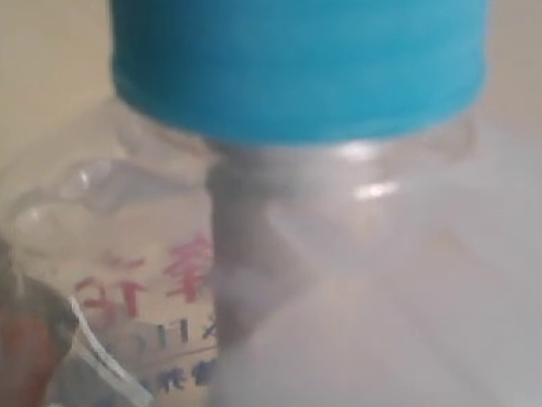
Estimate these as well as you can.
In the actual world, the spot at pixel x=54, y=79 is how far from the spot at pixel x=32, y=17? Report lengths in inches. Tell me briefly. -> About 3.0 inches apart.
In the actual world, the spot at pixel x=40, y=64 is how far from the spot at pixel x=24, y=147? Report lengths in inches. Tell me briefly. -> About 3.5 inches apart.
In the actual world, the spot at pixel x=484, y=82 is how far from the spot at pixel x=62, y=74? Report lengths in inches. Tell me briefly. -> About 10.1 inches apart.
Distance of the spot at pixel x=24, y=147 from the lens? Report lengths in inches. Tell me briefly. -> Approximately 14.3 inches.
